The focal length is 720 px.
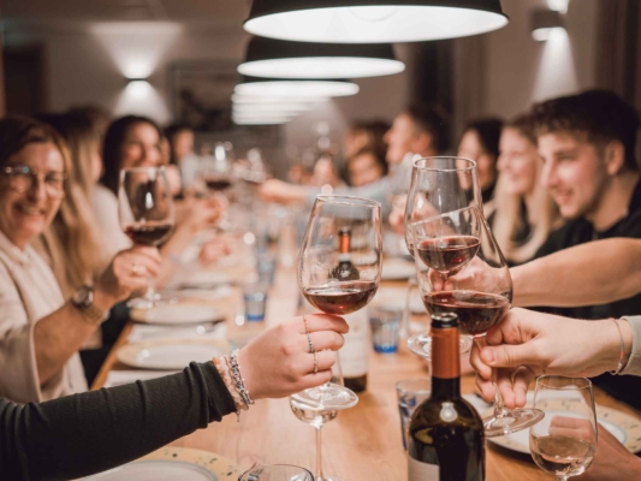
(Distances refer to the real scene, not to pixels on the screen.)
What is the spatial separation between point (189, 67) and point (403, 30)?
9250mm

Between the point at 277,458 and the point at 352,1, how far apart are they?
0.77m

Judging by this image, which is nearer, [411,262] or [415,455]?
[415,455]

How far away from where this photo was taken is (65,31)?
32.5ft

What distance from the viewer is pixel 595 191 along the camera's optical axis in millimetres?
2313

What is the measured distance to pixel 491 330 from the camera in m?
1.15

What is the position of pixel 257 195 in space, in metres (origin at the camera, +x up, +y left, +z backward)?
(0.30, 0.42, -4.79)

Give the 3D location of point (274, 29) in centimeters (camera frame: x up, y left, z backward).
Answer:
(40, 9, -135)

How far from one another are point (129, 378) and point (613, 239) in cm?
116

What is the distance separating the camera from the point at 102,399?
104 centimetres

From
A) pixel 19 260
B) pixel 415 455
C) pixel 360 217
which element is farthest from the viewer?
pixel 19 260

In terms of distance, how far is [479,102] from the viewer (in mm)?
7082

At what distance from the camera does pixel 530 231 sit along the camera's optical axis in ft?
10.3

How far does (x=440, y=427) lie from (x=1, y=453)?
644 millimetres

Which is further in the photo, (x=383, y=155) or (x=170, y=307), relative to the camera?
(x=383, y=155)

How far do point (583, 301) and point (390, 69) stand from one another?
0.87m

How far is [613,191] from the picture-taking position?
2.30 metres

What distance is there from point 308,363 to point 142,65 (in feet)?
32.3

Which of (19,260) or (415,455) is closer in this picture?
(415,455)

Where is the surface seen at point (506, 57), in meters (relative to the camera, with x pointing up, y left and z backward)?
(1.64, -1.67, -6.39)

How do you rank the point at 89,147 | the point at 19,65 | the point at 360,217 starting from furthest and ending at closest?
the point at 19,65
the point at 89,147
the point at 360,217

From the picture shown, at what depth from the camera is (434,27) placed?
1.35 m

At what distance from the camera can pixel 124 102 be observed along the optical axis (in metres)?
10.2
